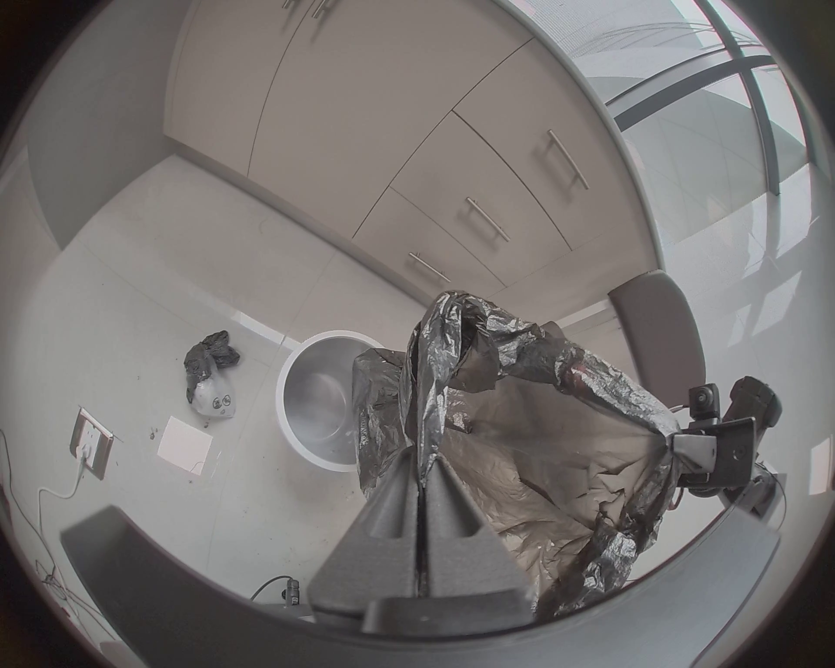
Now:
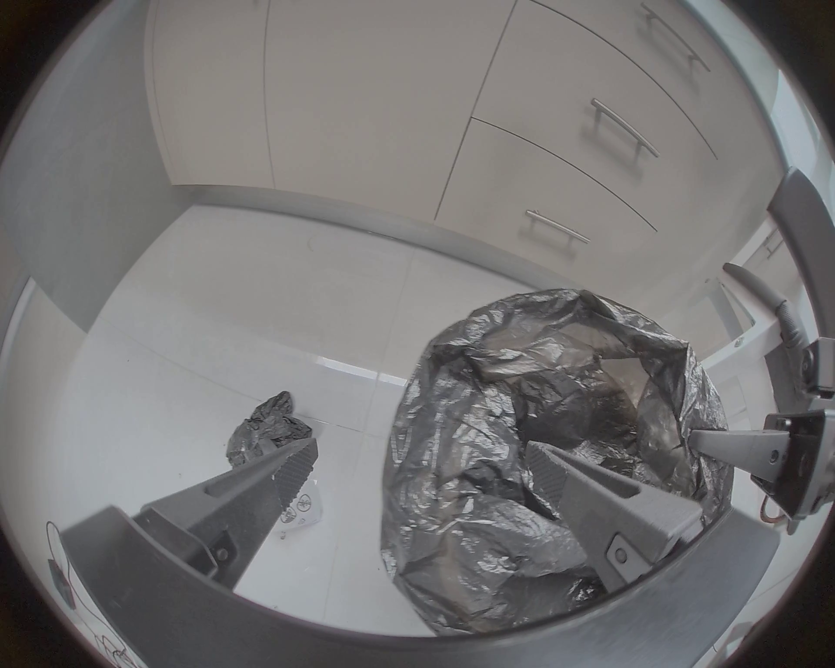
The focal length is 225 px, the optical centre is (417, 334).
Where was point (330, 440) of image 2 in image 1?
[248, 367]
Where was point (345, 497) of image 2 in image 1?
[250, 405]
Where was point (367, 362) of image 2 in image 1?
[281, 324]
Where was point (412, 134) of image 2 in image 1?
[350, 183]
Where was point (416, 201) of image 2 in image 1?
[343, 223]
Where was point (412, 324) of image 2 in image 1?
[317, 306]
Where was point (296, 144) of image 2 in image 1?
[273, 156]
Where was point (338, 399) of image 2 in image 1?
[257, 343]
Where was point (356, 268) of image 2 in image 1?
[289, 255]
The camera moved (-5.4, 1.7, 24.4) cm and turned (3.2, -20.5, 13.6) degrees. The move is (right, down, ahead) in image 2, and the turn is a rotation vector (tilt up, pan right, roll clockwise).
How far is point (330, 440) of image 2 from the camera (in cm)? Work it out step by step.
Match in image 1: (248, 367)
Lens distortion: too large to triangulate
Depth ≈ 31.2 cm
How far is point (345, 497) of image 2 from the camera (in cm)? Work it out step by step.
Match in image 1: (250, 405)
Lens distortion: too large to triangulate
Depth ≈ 27.6 cm
